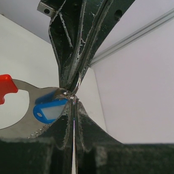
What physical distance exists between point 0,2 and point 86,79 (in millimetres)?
514

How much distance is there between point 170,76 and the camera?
778 millimetres

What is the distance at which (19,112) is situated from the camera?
52.3 cm

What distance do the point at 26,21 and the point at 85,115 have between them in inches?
29.56

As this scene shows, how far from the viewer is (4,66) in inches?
21.60

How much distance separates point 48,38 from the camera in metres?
0.847

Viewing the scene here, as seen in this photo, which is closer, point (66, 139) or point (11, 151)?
point (11, 151)

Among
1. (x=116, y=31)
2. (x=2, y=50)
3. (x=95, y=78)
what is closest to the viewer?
(x=2, y=50)

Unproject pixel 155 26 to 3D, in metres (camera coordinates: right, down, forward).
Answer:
(0.325, -0.287, 0.874)

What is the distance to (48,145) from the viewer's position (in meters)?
0.034

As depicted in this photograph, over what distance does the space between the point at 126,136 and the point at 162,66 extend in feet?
1.140

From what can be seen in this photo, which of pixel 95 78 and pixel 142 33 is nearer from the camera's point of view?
pixel 142 33

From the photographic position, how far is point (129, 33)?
0.924 meters

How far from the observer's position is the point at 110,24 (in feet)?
0.520

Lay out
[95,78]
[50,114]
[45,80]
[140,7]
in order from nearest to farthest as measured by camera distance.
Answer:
[50,114] < [45,80] < [140,7] < [95,78]

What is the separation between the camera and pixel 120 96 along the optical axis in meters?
0.899

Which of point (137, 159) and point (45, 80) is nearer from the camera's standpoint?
point (137, 159)

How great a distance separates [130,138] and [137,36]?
1.623 feet

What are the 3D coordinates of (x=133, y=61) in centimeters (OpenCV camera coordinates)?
(22.8, -12.8, 90.8)

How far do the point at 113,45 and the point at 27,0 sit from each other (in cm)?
49.4

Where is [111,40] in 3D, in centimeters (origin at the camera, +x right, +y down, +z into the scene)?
(12.5, -24.1, 95.3)

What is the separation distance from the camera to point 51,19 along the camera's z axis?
19.3 centimetres

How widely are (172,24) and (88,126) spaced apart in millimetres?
889
